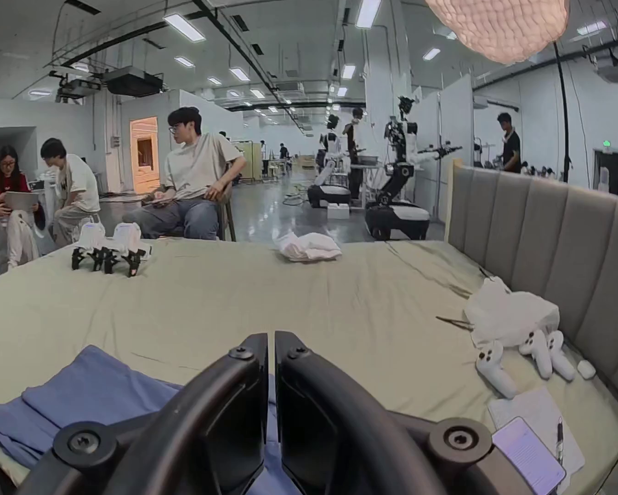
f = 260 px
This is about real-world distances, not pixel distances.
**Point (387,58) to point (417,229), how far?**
4.83 m

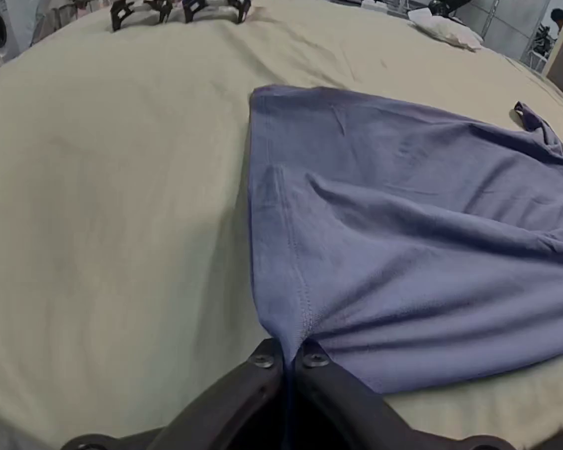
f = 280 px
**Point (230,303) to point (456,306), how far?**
0.15 m

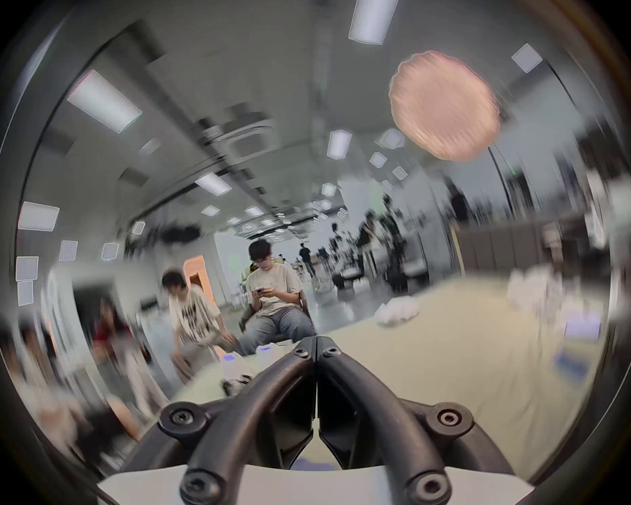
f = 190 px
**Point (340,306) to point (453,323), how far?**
2.58 m

